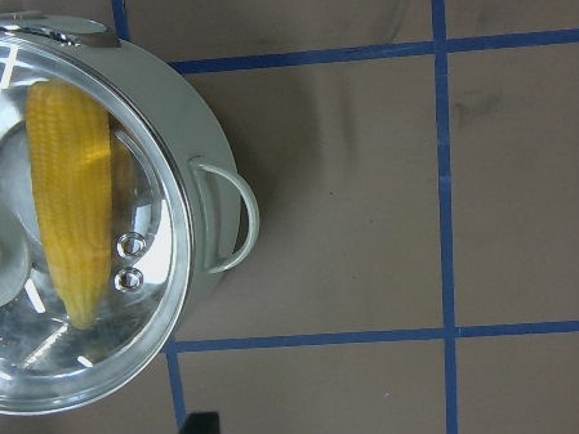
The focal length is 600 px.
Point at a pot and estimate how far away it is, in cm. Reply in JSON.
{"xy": [191, 134], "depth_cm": 38.2}
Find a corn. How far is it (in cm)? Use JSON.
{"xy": [74, 200], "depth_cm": 39.7}
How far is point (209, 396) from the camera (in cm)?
53.5
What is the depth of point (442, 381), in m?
0.522
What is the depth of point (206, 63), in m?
0.464
